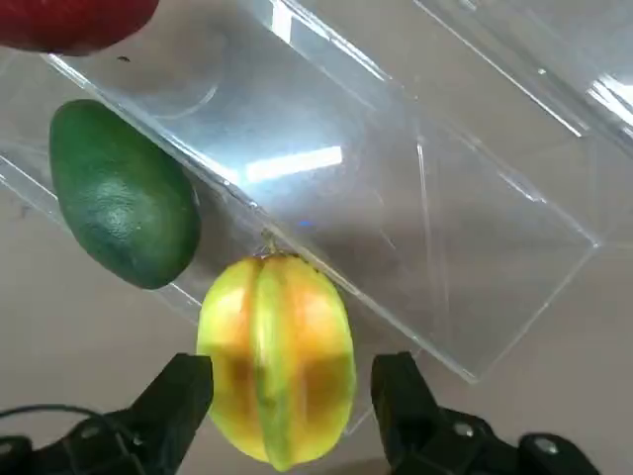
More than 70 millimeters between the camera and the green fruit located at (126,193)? yep
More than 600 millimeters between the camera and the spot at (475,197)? nope
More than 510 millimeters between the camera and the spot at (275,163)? nope
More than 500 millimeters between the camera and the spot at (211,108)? nope
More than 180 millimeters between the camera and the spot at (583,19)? yep
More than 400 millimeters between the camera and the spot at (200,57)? nope
